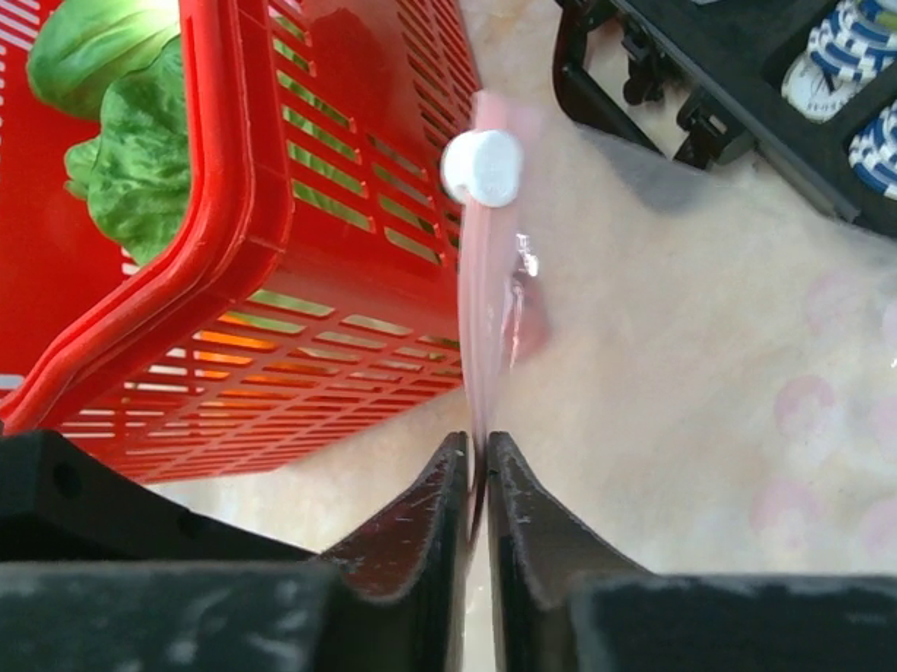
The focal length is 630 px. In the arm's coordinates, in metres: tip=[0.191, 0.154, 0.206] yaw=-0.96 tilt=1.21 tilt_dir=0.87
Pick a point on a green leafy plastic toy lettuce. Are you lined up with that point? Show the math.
Green leafy plastic toy lettuce: at (101, 40)
Where the gripper would land if lowered vertically: (714, 485)
Offset right in the picture ≈ -0.294 m
Offset up in the picture ≈ 0.268 m
Picture right, in the arm's axes = (cos(yaw), sin(yaw)) = (cos(-0.96), sin(-0.96)) = (0.574, -0.819)
Picture up, in the arm's axes = (-sin(yaw), cos(yaw)) = (0.819, 0.574)
Move = offset right × picture right + offset up × picture up = -0.294 × (0.574, -0.819) + 0.268 × (0.819, 0.574) = (0.051, 0.395) m
New position = tip + move = (0.191, 0.154) + (0.051, 0.395) = (0.242, 0.549) m
Distance to move = √(0.051² + 0.395²) = 0.398 m
Lined up (within 0.02 m)? 0.398 ≥ 0.02, so no
